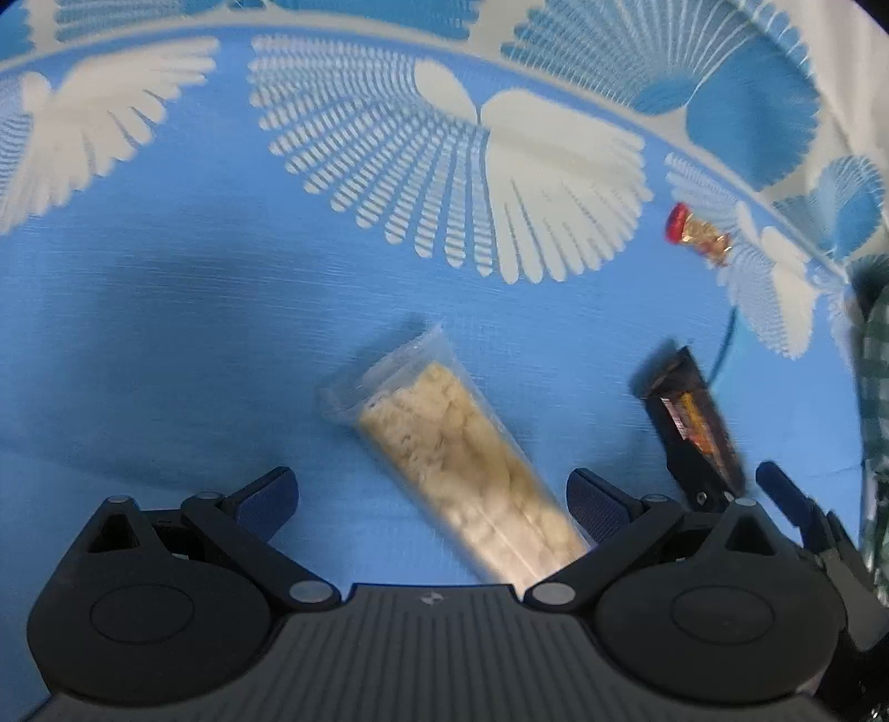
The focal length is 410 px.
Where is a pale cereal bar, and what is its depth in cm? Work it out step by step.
Pixel: (461, 461)
Endpoints: (413, 495), (506, 429)
Apparent span = √((506 - 413)² + (495 - 429)²) = 114 px
True span ≈ 4.2 cm
Depth = focal length · true span / apparent span = 410 · 4.2 / 114 = 15.1 cm
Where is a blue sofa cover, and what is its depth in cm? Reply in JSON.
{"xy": [166, 311], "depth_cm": 14.4}
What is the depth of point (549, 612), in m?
0.055
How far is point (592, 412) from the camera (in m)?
0.191
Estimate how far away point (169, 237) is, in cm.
15.0
